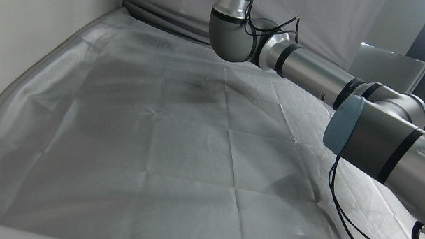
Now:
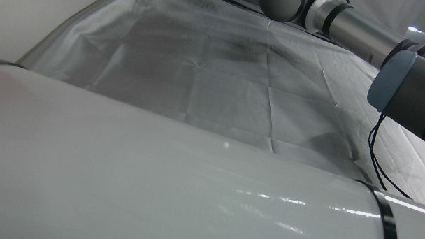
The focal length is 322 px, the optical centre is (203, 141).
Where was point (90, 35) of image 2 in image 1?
[40, 95]
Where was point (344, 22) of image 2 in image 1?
[295, 62]
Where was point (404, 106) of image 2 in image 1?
[358, 151]
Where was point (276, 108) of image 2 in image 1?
[237, 153]
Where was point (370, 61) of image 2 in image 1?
[323, 99]
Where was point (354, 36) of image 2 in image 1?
[305, 76]
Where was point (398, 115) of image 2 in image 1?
[353, 157]
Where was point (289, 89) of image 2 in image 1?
[248, 130]
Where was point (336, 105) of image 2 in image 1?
[296, 142]
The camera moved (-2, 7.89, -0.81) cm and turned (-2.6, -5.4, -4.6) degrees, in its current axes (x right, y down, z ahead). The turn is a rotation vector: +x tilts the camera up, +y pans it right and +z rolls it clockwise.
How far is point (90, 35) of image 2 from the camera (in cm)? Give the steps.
Same point in image 1: (40, 95)
Lens distortion: small
With the camera's turn undone = (40, 95) rotated by (2.6, 5.4, 4.6) degrees = (80, 71)
Shift in y = 71 - 35 = 36 px
Pixels from centre = 71 - 141 = -70 px
Depth = (focal length * move down - pixels from centre * move ahead) / shift = (322 * 7.89 - (-70) * (-0.81)) / 36 = (2540.58 - 56.7) / 36 = 2483.88 / 36 = 69.0 cm
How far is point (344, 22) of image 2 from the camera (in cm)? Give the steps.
Same point in image 1: (295, 62)
Lens distortion: small
With the camera's turn undone = (295, 62) rotated by (2.6, 5.4, 4.6) degrees = (337, 53)
Shift in y = 53 - 22 = 31 px
Pixels from centre = 53 - 141 = -88 px
Depth = (focal length * move down - pixels from centre * move ahead) / shift = (322 * 7.89 - (-88) * (-0.81)) / 31 = (2540.58 - 71.28) / 31 = 2469.3 / 31 = 79.7 cm
